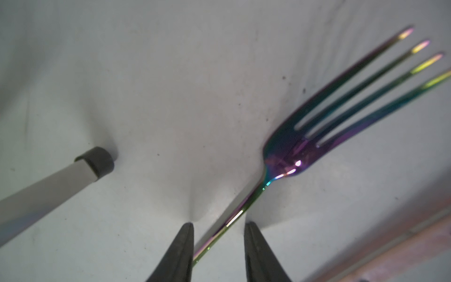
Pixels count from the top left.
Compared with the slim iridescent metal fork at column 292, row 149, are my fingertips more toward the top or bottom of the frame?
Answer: The fingertips are closer to the bottom edge than the slim iridescent metal fork at column 292, row 149.
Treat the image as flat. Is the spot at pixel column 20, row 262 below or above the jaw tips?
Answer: The spot at pixel column 20, row 262 appears below the jaw tips in the image.
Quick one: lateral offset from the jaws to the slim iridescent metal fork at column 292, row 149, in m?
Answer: The TCP must translate sideways to align with the slim iridescent metal fork at column 292, row 149, by 0.033 m right.
